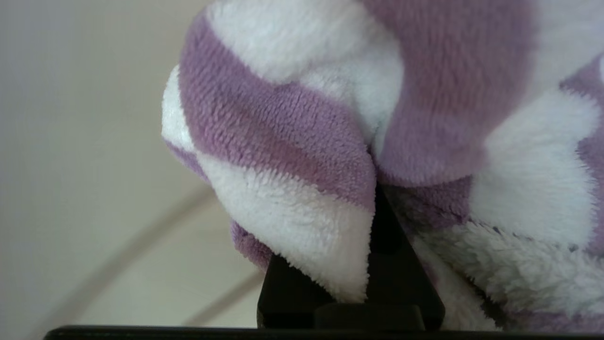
camera depth of the point at column 406, row 266: 8 centimetres
distance camera to the point at column 348, row 267: 8 centimetres
true distance the point at column 406, row 266 to the point at column 348, row 273: 2 centimetres
depth of the point at column 348, row 273: 8 centimetres
the point at column 356, row 279 distance to camera: 8 centimetres
the point at column 388, row 269 range from camera: 8 centimetres
